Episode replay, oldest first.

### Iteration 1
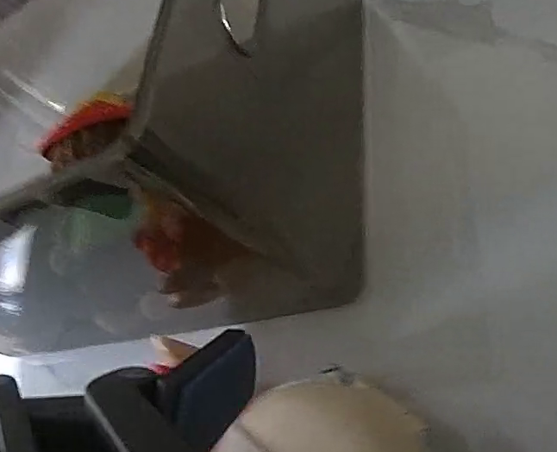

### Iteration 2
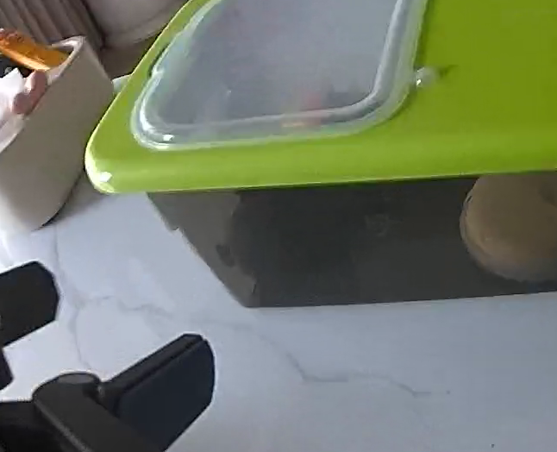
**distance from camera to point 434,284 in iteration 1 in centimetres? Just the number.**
27.8

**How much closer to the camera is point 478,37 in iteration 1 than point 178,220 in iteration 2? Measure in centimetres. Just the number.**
11.0

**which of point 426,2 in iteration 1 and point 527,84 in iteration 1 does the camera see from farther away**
point 426,2 in iteration 1

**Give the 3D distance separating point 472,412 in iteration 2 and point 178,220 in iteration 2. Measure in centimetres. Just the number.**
22.6

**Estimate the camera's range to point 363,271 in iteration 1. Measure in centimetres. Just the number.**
29.9

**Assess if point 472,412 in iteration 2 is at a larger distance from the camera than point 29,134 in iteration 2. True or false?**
False.

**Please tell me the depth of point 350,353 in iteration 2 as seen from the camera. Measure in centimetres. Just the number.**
43.4

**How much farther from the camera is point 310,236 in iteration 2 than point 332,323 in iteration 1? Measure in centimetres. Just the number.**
10.2

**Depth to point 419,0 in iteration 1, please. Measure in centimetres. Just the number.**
35.4

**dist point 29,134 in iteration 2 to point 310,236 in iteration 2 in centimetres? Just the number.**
46.5

